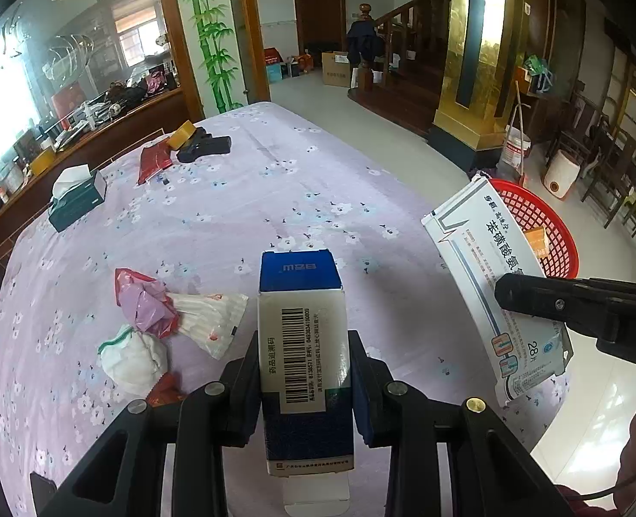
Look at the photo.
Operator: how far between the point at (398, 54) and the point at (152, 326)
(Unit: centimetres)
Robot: roughly 353.2 cm
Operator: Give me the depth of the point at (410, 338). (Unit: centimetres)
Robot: roughly 23.2 cm
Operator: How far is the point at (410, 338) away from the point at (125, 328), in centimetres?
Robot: roughly 29.5 cm
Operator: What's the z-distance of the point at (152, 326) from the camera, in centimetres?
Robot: roughly 19.8 cm
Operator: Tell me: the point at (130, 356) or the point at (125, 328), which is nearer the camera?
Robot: the point at (130, 356)
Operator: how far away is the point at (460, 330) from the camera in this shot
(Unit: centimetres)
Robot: roughly 22.9 cm
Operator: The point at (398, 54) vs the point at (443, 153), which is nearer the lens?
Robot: the point at (443, 153)
